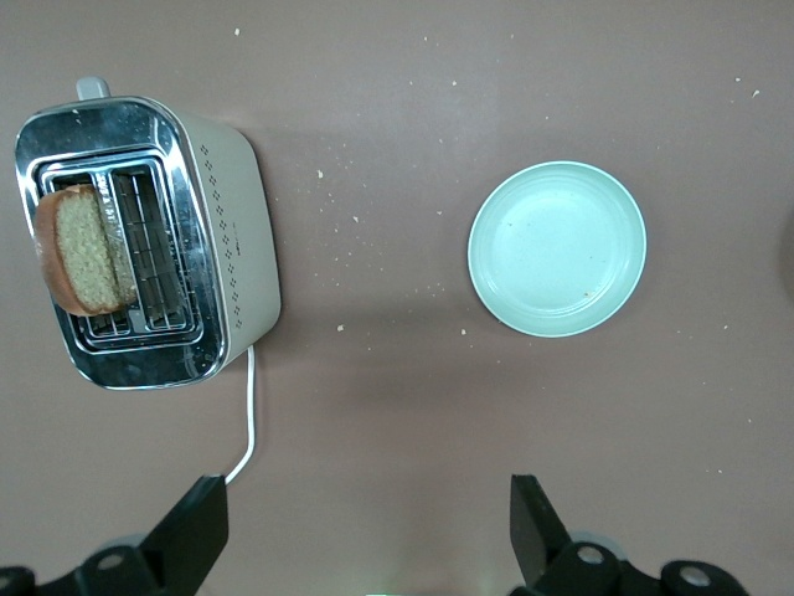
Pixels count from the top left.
Input: In a left-right mirrored copy of this photo, which side shows the toaster, left or right?
Output: Right
Input: If the toaster were slid sideways to the nearer side edge of the photo, which edge would it reach, right or left?
Output: Left
